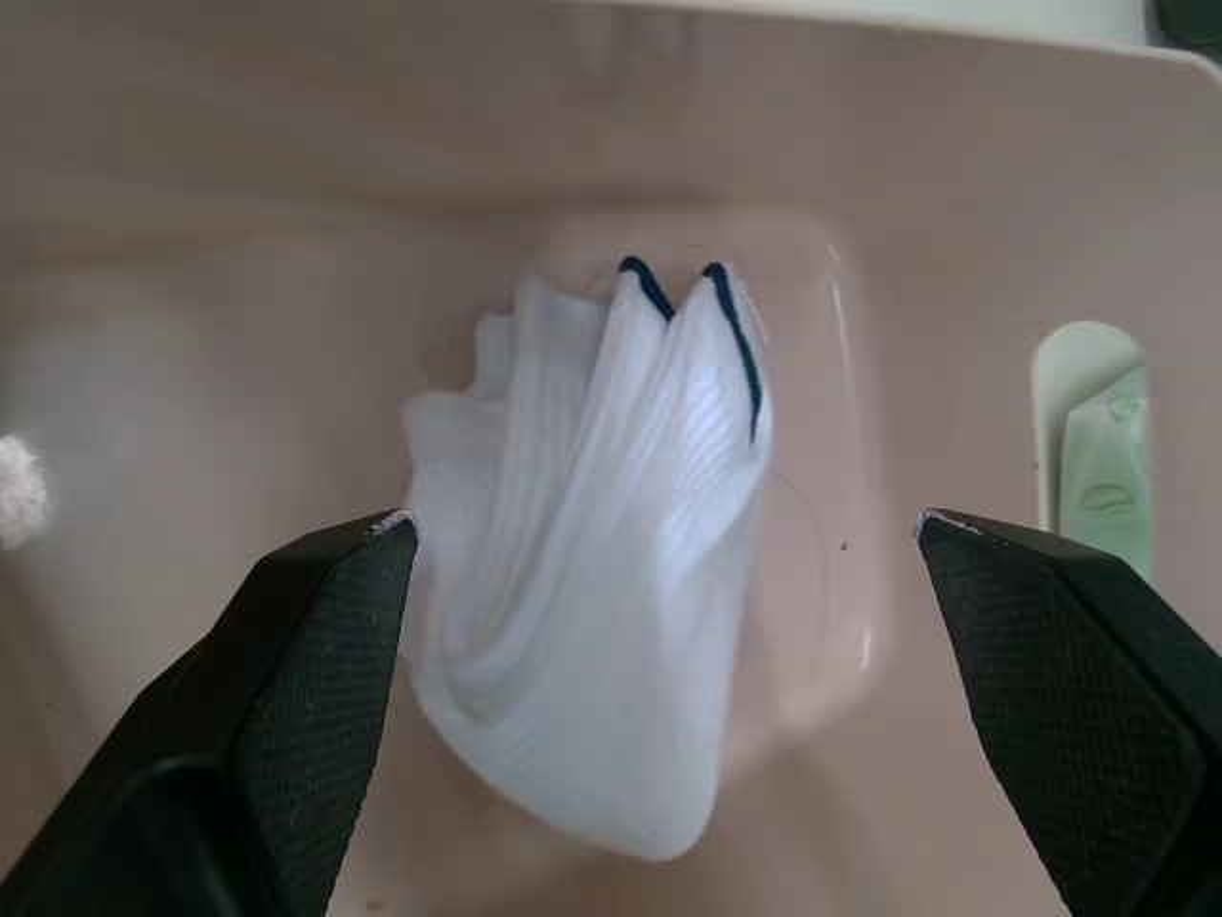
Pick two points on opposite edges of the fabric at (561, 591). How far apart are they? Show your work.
Actual size ~ 8.7 cm
Edges: (527, 808), (607, 308)
Size in pixels = sqrt((607 - 527)**2 + (808 - 308)**2) = 506 px
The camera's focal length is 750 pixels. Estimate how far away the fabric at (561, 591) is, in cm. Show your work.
Depth = focal length * actual size / size in pixels = 750 * 8.7 / 506 = 12.9 cm
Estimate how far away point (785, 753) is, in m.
0.20
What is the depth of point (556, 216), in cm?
15.4
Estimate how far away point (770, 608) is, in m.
0.21
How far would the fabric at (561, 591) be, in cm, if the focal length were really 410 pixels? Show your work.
Depth = focal length * actual size / size in pixels = 410 * 8.7 / 506 = 7.0 cm
